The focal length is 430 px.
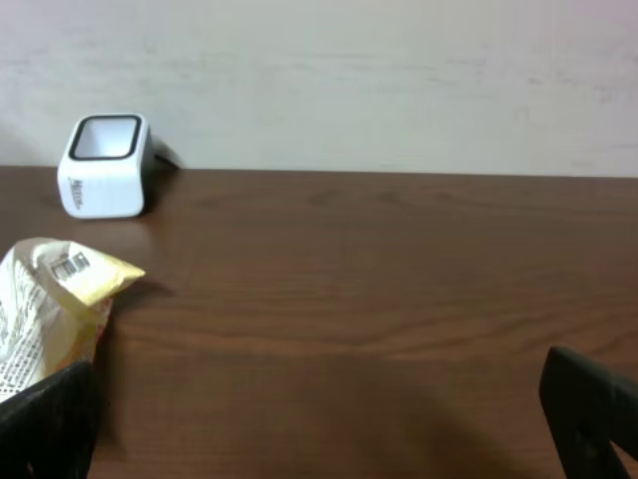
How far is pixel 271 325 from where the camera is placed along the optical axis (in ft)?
1.11

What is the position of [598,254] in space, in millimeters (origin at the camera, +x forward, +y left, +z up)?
(428, -277, -15)

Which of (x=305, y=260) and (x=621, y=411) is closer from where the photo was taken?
(x=621, y=411)

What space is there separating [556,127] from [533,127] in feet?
0.10

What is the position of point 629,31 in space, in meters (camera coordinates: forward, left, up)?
(0.498, -0.359, 0.241)

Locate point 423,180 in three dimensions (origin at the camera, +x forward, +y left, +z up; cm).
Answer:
(57.5, -13.8, 7.9)

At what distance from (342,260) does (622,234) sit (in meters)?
0.31

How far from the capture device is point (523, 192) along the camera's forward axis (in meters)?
0.55

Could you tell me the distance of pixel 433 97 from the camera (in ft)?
1.78

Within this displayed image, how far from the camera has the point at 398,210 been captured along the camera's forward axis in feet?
1.65

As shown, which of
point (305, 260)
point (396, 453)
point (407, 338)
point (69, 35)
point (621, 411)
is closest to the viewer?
point (621, 411)

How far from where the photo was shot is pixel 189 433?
0.850 ft

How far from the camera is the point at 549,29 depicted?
500 mm

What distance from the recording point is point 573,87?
1.742 ft

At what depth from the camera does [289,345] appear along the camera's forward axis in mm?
322

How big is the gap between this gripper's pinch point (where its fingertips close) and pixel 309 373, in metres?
0.21

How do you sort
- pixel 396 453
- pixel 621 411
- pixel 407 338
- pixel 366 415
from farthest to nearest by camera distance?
1. pixel 407 338
2. pixel 366 415
3. pixel 396 453
4. pixel 621 411

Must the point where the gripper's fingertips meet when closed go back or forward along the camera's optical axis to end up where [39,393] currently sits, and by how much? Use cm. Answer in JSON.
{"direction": "back", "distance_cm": 1.8}

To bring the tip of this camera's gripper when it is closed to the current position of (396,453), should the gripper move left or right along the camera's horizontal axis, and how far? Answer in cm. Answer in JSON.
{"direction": "right", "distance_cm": 4.7}

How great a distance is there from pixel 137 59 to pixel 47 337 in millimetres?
408

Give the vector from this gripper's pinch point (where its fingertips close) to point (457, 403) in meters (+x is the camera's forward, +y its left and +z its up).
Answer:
(0.184, -0.091, -0.072)

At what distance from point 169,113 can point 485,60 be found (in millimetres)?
402

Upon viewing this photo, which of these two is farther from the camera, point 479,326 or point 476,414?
point 479,326

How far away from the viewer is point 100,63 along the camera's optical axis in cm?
53.1

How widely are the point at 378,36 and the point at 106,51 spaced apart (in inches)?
13.06

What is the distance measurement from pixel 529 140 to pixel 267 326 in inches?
17.22

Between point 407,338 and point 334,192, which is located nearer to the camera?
point 407,338
